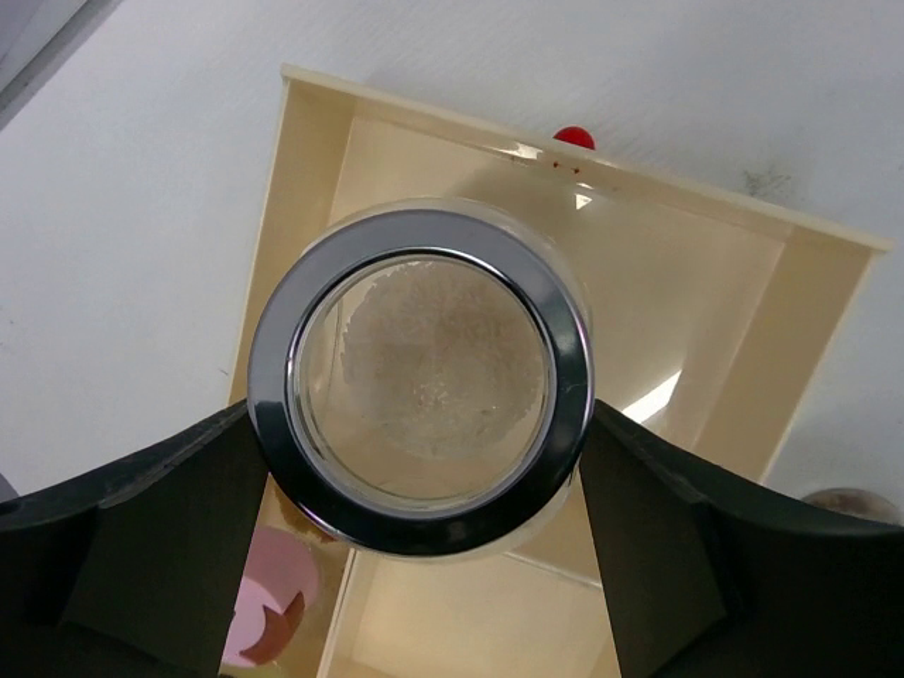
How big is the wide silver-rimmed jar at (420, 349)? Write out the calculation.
True size ≈ 7.4 cm
Opposite edges: (420, 201), (420, 555)
Size in the image = 555 − 201 = 354 px
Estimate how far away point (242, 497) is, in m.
0.13
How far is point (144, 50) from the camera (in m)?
0.29
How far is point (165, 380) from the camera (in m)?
0.33
